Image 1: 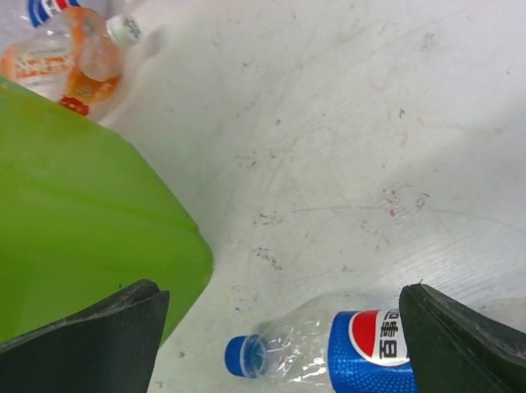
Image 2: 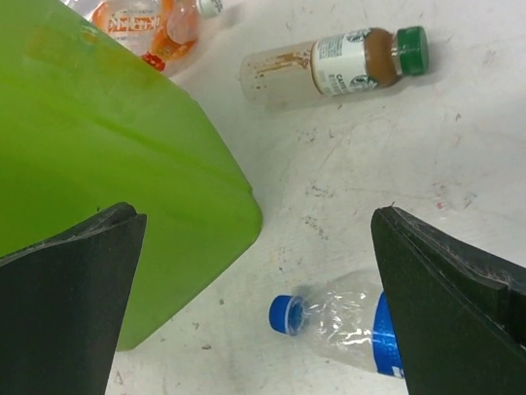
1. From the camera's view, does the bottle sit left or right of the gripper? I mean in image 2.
right
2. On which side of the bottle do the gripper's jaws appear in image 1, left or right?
right
